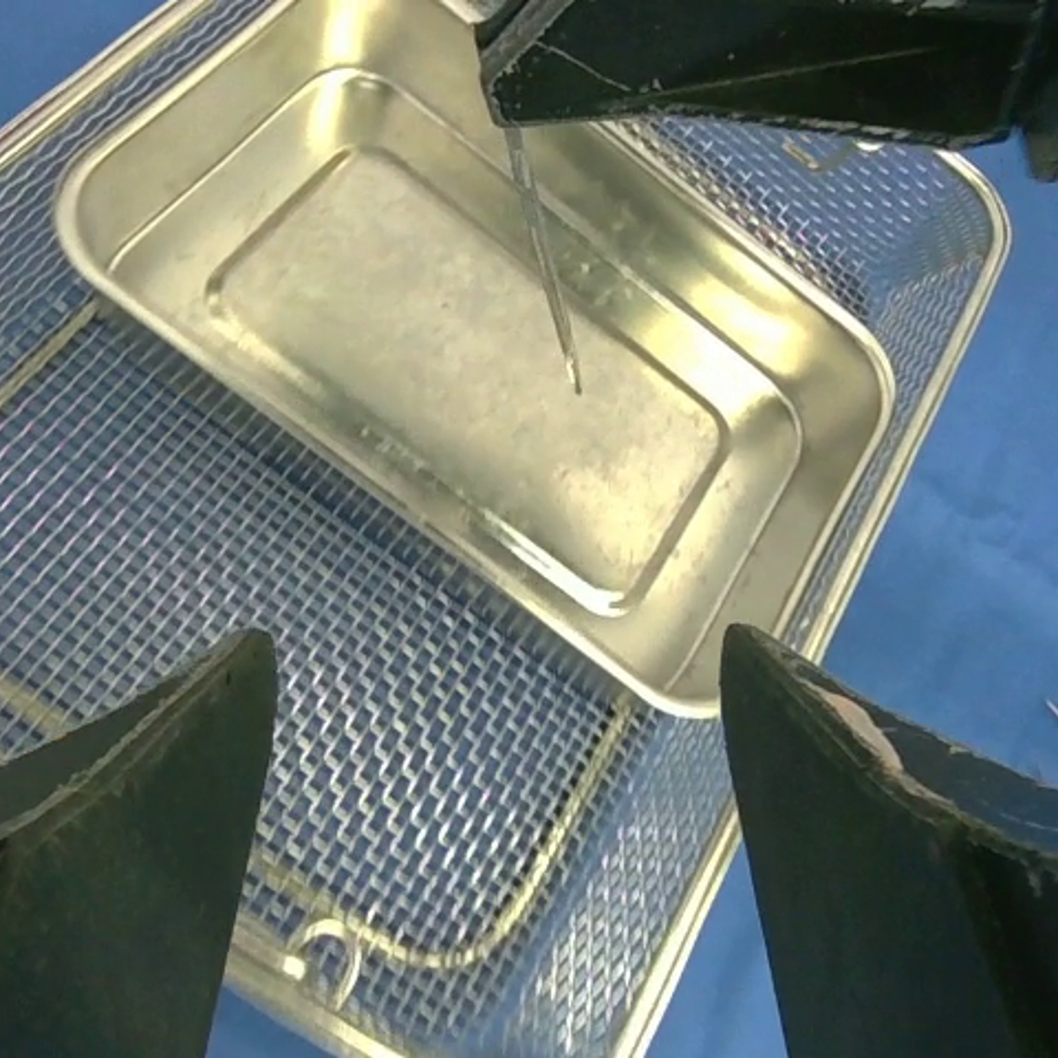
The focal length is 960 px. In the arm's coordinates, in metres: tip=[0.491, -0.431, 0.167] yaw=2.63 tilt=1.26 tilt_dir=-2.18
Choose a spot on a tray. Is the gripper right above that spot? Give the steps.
Tray: at (294, 214)
Going straight down, the gripper lands at: (361, 762)
Gap right in the image: about -0.033 m
Gap up in the image: about 0.178 m
Image right, in the arm's axes = (cos(yaw), sin(yaw)) = (cos(2.63), sin(2.63)) = (-0.872, 0.490)
Image up, in the arm's axes = (-sin(yaw), cos(yaw)) = (-0.490, -0.872)
Move = gap right * image right + gap up * image up = -0.033 * (-0.872, 0.490) + 0.178 * (-0.490, -0.872) = (-0.058, -0.171) m
New position = tip + move = (0.491, -0.431) + (-0.058, -0.171) = (0.433, -0.602) m
Length of the move = sqrt((-0.058)^2 + (-0.171)^2) = 0.181 m
Lined up (within 0.02 m)? 0.181 >= 0.02, so no
